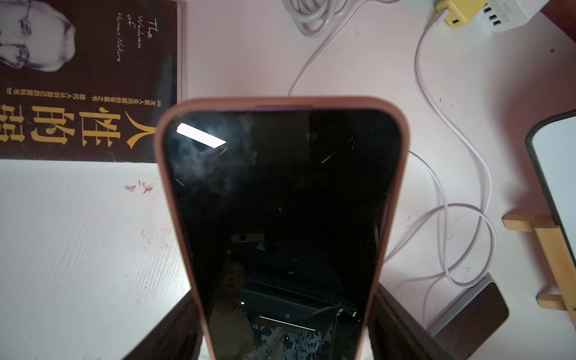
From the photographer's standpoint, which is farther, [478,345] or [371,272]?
[478,345]

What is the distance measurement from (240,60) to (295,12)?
76mm

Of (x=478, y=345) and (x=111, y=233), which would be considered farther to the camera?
(x=478, y=345)

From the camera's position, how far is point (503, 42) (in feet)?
0.96

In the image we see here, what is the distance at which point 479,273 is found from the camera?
12.31 inches

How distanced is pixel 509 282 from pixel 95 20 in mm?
626

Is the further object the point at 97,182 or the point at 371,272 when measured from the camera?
the point at 97,182

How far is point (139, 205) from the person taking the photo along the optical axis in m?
0.21

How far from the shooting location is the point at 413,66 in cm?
26.6

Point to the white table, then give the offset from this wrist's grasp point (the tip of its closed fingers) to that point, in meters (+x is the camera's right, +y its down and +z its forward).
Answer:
(78, 250), offset (-0.209, 0.017, 0.107)

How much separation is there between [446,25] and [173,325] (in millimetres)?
406

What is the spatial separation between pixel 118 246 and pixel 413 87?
392 millimetres

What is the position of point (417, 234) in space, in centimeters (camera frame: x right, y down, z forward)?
(18.6, 7.5, 28.4)

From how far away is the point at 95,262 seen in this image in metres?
0.21

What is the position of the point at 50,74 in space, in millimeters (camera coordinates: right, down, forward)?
(-209, -86, 178)

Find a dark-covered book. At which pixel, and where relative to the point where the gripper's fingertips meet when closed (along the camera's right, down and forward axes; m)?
[91, 78], offset (-0.179, -0.136, 0.089)

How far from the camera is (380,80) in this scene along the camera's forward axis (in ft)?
0.85

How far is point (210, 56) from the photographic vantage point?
216 millimetres

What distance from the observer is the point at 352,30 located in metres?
0.25

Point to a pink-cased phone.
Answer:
(280, 203)
